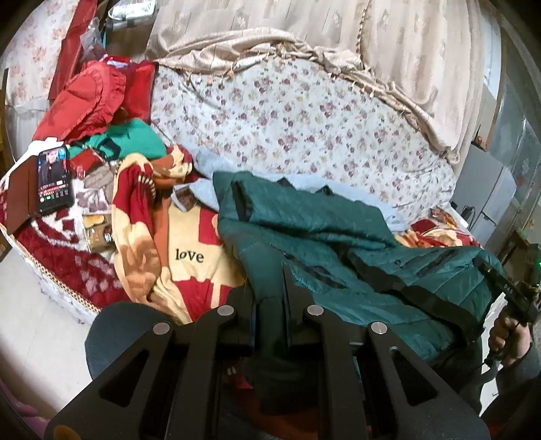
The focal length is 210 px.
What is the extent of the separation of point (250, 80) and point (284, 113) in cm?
17.7

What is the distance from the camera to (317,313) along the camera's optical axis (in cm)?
7.6

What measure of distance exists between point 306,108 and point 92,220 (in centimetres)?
70.2

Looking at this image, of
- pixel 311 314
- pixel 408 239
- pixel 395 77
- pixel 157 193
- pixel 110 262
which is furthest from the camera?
pixel 395 77

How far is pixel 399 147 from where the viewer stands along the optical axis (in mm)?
726

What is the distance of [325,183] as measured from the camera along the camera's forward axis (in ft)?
2.108

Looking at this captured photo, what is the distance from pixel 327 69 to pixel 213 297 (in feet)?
2.724

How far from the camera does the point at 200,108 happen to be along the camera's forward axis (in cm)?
62.8

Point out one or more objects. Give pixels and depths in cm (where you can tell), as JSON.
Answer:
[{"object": "floral quilt", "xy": [304, 129], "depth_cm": 66.3}, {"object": "green garment", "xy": [135, 142], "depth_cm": 42.9}, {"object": "phone", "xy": [54, 179]}, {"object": "dark green quilted puffer jacket", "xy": [338, 244]}]

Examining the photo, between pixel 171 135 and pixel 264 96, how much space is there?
34.6cm

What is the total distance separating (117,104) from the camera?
1.119 ft

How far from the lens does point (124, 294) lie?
23.9cm

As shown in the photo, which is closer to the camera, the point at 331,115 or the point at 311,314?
the point at 311,314

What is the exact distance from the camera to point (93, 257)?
0.249 metres

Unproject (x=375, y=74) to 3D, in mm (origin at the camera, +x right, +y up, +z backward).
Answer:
(516, 707, -715)

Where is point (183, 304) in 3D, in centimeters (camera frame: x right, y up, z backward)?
(-10.7, -10.5, -23.8)

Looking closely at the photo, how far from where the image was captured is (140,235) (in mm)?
281
